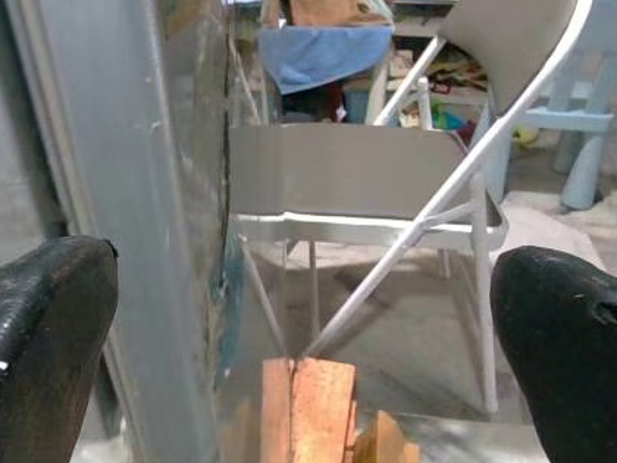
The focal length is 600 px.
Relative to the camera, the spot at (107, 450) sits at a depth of 24 cm.
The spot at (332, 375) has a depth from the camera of 88 cm.
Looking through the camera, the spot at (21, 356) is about 6 cm away.
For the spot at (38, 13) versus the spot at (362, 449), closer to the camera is the spot at (38, 13).
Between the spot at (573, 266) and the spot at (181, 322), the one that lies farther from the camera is the spot at (181, 322).
